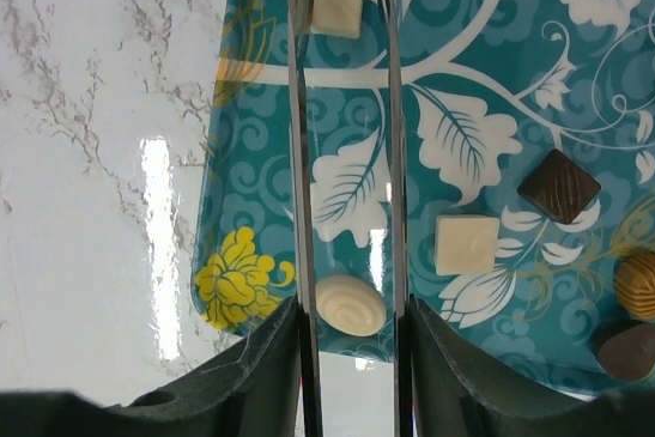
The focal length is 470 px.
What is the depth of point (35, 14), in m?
0.191
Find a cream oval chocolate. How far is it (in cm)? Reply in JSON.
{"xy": [352, 305], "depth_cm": 22.6}
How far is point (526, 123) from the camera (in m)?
0.213
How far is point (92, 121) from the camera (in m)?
0.206
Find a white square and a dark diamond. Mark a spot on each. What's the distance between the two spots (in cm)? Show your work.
White square: pixel (465, 244), depth ≈ 21.2 cm
Dark diamond: pixel (561, 184), depth ≈ 21.1 cm
Gap in the image plane ≈ 5.1 cm
Depth gap = 21.2 - 21.1 = 0.1 cm
Total distance = sqrt(gap in the image plane^2 + depth gap^2) = sqrt(5.1^2 + 0.1^2) = 5.1 cm
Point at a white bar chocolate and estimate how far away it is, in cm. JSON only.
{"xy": [337, 2], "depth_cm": 18.7}
